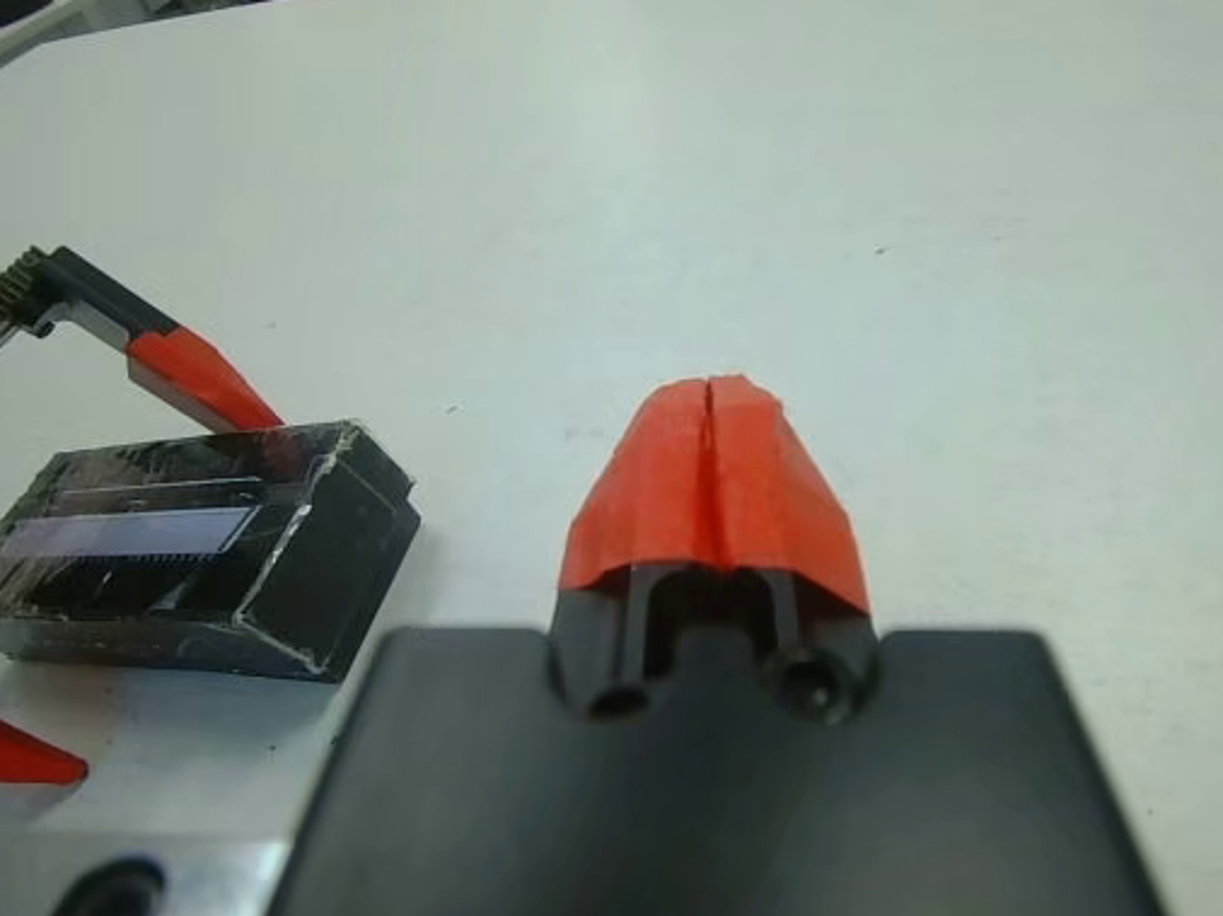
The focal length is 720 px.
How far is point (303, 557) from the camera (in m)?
0.156
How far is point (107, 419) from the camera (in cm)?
25.3
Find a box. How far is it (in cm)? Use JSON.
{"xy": [325, 564], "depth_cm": 16.2}
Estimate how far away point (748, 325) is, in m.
0.229
